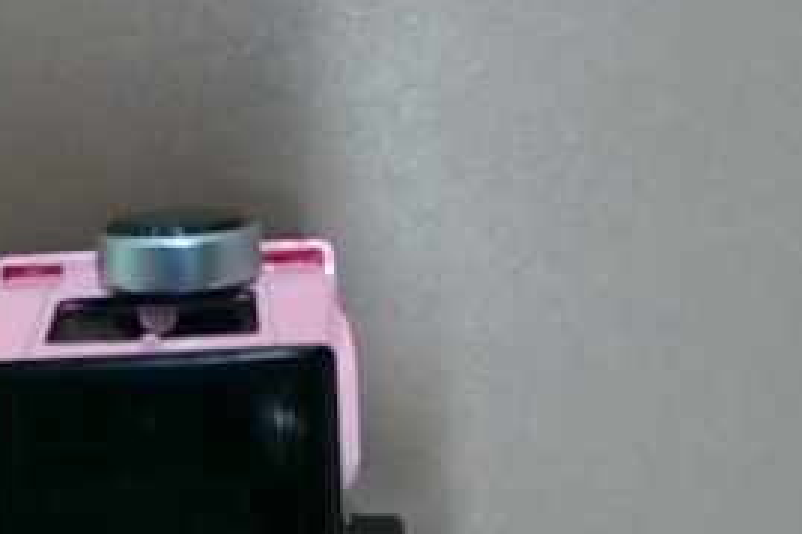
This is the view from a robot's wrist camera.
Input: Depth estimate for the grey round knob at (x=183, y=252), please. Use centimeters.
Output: 14 centimeters
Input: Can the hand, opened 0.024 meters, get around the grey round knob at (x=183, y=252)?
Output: Yes
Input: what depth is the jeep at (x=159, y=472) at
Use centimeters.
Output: 13 centimeters
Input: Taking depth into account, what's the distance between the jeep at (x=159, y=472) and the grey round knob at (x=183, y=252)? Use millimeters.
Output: 27 millimeters
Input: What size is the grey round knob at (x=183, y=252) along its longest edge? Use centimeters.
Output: 2 centimeters
